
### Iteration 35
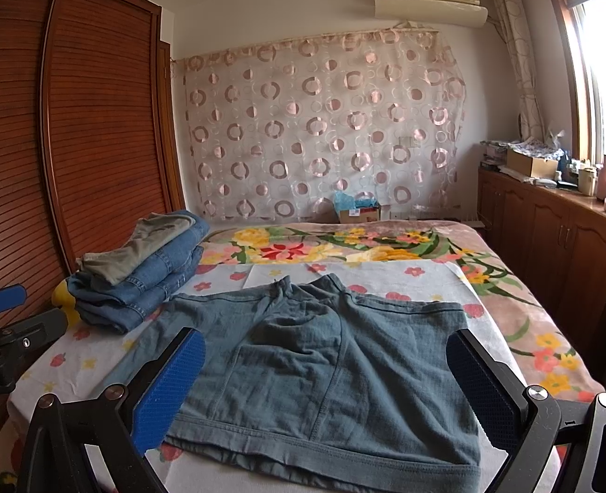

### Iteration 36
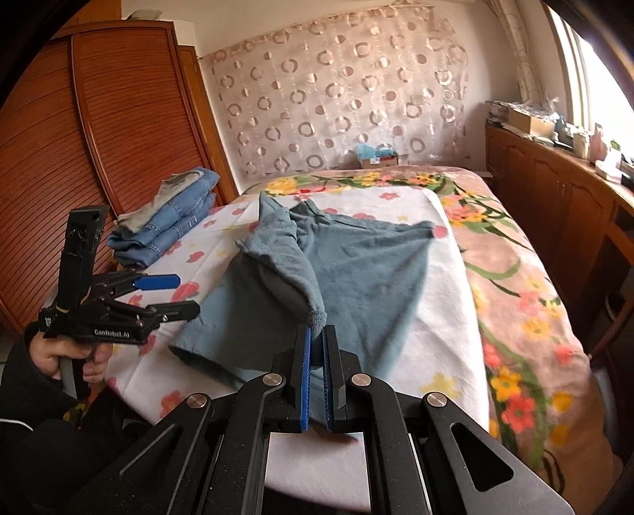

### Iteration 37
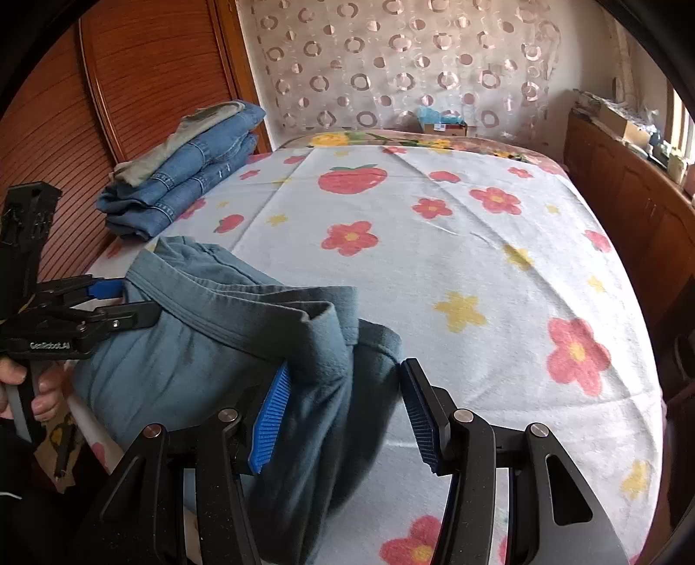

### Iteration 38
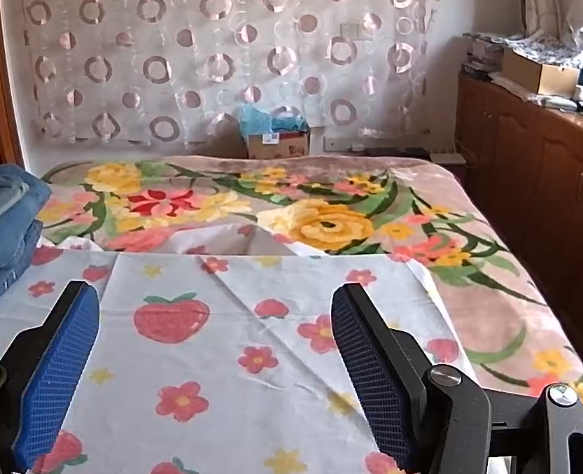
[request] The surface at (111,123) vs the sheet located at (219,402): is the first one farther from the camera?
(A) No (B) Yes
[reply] B
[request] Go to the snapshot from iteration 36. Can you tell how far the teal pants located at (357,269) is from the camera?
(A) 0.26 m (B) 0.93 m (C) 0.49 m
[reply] A
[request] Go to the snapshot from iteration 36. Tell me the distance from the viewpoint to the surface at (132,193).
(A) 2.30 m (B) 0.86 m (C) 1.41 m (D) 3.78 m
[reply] B
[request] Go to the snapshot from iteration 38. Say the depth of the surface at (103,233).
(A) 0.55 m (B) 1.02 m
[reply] B
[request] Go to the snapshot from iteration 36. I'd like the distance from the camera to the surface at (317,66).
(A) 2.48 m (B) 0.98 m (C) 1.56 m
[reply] C
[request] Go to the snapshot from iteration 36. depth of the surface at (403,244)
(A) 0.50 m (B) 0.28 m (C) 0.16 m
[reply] B
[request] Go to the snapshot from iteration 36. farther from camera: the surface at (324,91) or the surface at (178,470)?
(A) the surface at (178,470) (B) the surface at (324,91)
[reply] B
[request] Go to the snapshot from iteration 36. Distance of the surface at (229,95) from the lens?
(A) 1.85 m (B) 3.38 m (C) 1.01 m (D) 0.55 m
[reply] A
